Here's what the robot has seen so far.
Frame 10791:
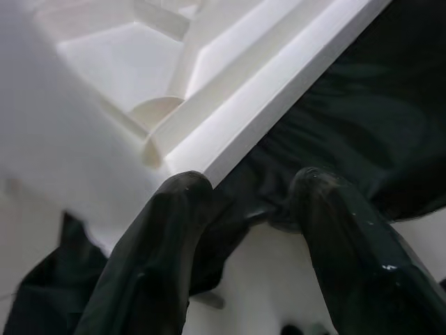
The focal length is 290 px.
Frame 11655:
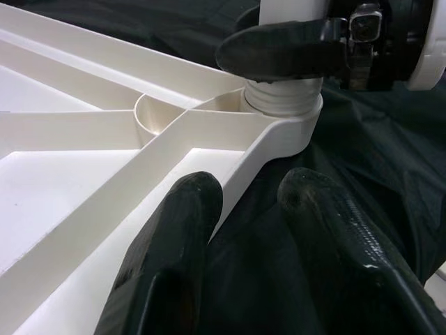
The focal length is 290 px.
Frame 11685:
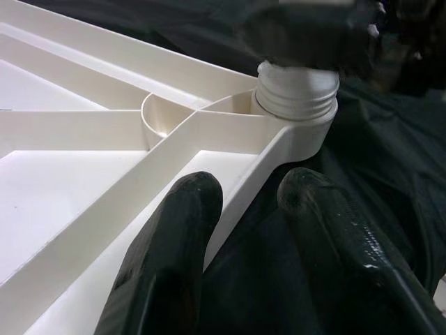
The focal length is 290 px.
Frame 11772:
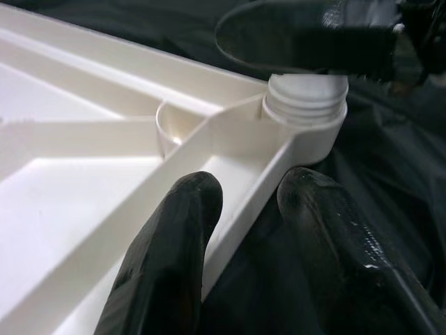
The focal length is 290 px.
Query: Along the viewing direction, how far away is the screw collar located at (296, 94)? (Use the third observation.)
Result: I'd say 0.148 m.
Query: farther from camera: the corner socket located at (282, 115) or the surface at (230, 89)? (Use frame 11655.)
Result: I think the surface at (230, 89).
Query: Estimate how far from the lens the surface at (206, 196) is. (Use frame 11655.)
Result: Approximately 0.083 m.
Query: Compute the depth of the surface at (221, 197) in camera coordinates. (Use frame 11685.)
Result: 0.096 m.
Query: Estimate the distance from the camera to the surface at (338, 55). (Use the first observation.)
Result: Around 0.226 m.
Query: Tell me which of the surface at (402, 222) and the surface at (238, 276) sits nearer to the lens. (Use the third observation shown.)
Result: Closer: the surface at (238, 276)
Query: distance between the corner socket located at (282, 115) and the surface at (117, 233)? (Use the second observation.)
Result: I get 0.112 m.
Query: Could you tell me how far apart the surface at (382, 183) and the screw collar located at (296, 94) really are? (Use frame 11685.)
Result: It comes to 0.074 m.
